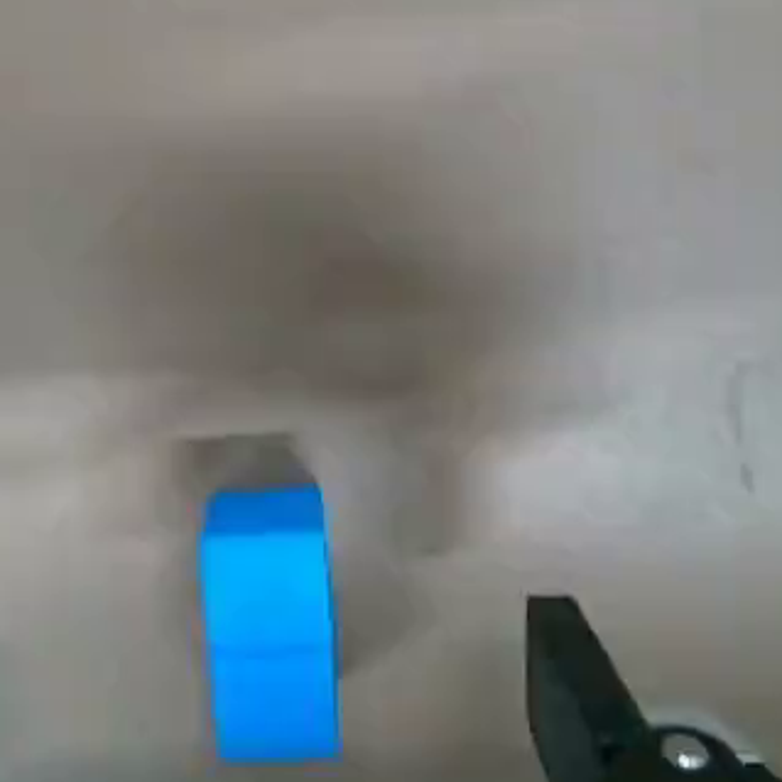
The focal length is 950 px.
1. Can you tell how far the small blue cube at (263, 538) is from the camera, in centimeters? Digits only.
14.2
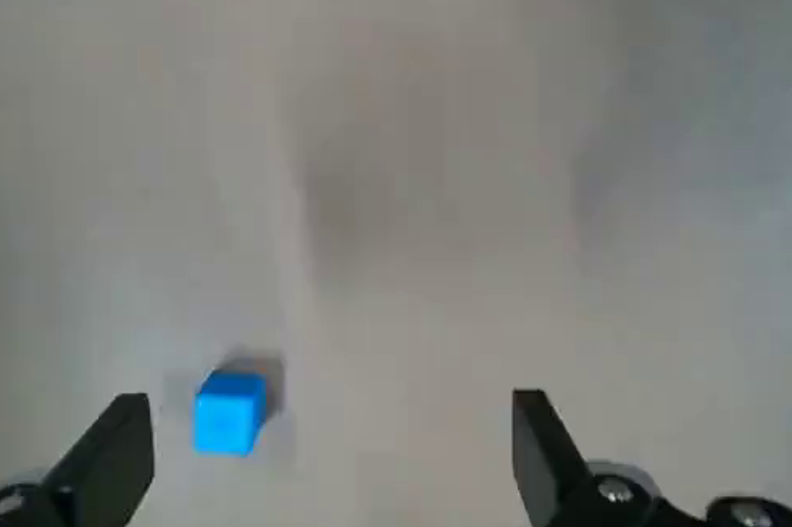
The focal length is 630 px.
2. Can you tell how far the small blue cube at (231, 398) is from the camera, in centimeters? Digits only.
20.7
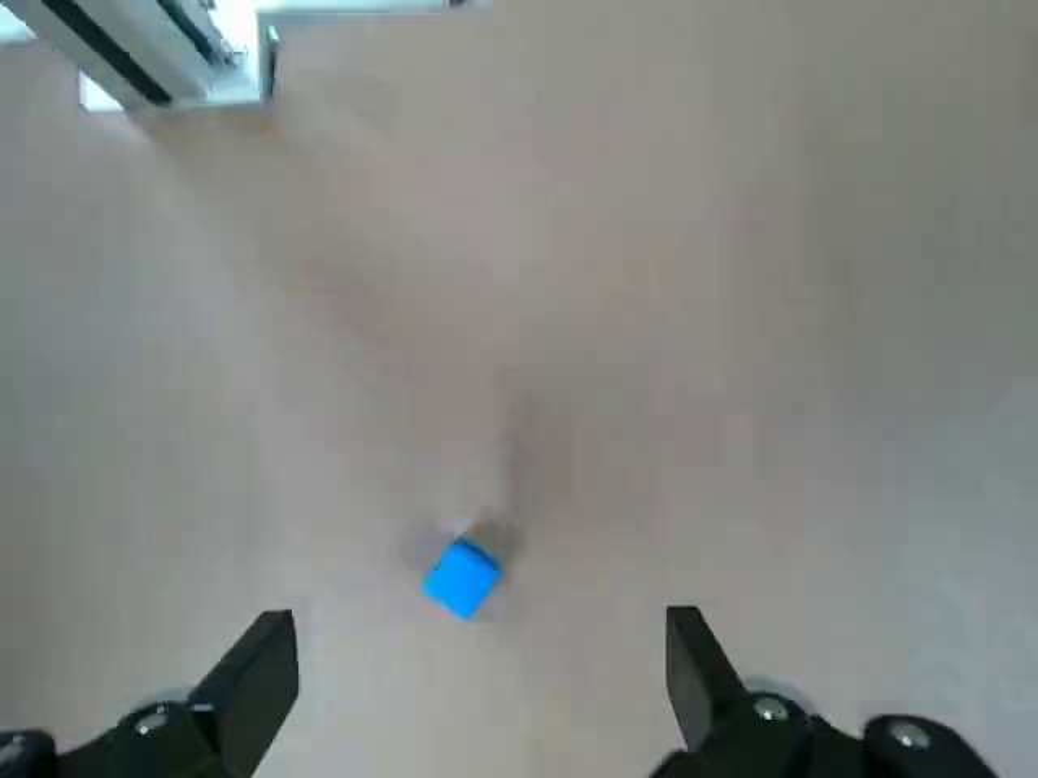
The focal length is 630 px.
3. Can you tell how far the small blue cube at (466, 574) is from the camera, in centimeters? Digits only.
22.3
